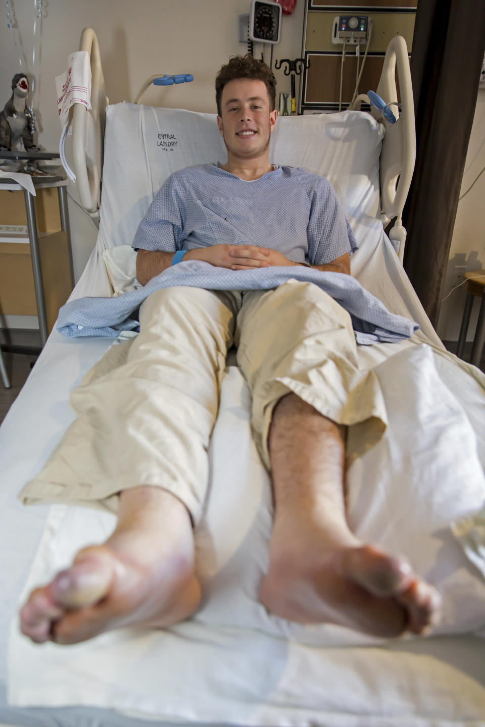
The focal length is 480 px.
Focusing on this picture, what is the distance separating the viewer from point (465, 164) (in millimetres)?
2127

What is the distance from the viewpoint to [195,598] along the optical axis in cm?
55

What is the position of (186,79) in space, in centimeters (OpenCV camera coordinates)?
(-19, -96, 163)

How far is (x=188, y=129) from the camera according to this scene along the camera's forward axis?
1706 millimetres

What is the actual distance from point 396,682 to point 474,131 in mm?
2261

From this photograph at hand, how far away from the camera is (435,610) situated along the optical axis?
1.35 ft

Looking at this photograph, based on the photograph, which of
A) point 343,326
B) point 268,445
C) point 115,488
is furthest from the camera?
point 343,326

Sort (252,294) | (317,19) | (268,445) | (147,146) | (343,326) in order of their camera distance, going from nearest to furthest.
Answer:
(268,445) < (343,326) < (252,294) < (147,146) < (317,19)

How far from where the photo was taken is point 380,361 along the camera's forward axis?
1078 mm

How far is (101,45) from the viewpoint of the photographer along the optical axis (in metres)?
2.08

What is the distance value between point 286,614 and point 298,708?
0.09 m

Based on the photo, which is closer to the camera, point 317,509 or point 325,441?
point 317,509

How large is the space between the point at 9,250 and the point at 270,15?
144 cm

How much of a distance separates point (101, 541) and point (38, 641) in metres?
0.21

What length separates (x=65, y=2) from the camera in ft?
6.58

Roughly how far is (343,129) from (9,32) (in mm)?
1497

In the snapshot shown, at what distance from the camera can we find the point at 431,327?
135 centimetres

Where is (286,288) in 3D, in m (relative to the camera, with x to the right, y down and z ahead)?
(0.09, -0.16, 1.02)

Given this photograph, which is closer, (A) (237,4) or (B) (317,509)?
(B) (317,509)

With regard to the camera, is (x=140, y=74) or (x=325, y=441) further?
(x=140, y=74)

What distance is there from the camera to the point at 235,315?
3.96ft

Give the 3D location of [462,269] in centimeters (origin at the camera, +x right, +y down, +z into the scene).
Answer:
(105, -45, 230)

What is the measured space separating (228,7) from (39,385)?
1890 millimetres
